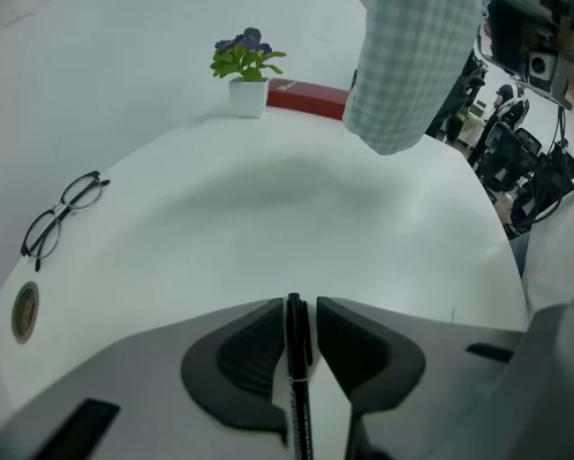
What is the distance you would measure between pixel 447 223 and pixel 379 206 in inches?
3.91

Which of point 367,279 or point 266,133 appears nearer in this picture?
point 367,279

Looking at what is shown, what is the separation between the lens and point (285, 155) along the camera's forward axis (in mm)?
218

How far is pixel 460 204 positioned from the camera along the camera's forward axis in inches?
7.50

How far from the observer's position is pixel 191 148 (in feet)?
0.716

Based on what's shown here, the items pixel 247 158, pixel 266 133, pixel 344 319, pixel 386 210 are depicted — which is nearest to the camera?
pixel 344 319

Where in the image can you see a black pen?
[296, 381]

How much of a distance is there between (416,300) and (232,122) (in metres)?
0.357

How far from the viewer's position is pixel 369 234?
0.495ft

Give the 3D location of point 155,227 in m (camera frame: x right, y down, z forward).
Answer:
(-0.120, 0.000, 0.140)

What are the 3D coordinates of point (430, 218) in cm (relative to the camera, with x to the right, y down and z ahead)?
(17.0, -1.1, 16.9)

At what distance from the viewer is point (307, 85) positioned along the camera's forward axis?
369 mm

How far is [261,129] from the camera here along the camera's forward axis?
26.0 cm

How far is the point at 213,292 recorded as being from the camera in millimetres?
115

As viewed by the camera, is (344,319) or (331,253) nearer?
(344,319)

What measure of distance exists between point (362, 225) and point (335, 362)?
0.385 ft

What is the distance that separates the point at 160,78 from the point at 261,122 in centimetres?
25.4

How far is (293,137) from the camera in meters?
0.249
